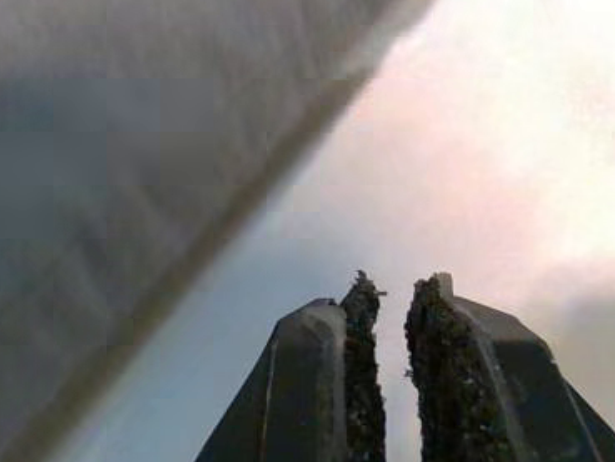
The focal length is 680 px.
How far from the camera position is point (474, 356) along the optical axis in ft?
0.253

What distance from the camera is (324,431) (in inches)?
2.64

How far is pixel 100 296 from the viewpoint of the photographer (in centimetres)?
19.0

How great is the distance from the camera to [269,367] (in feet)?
0.258

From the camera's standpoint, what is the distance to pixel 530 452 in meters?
0.063

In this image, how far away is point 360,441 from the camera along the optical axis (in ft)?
0.229

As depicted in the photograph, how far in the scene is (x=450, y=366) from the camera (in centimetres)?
8.2

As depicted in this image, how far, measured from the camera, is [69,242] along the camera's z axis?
0.612ft

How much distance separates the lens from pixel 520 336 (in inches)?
3.20
